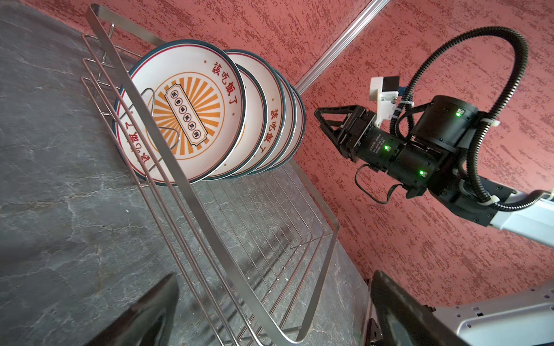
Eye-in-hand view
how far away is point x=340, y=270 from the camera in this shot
~55.6 centimeters

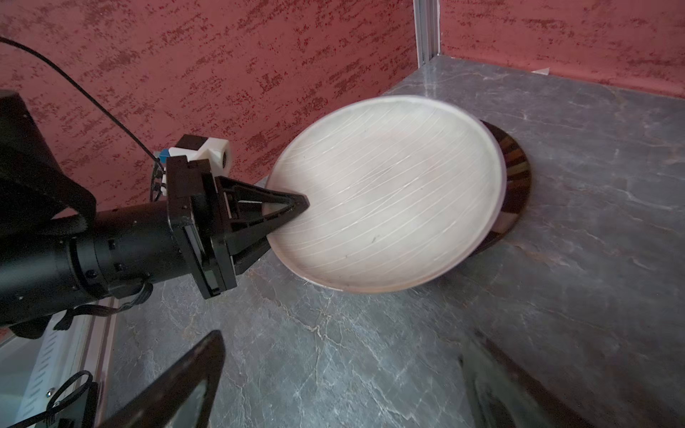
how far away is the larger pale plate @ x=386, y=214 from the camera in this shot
~19.9 centimeters

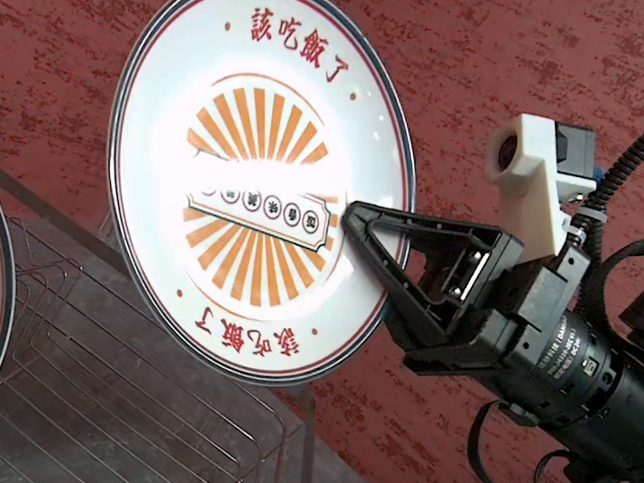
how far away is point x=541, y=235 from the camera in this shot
~33.8 centimeters

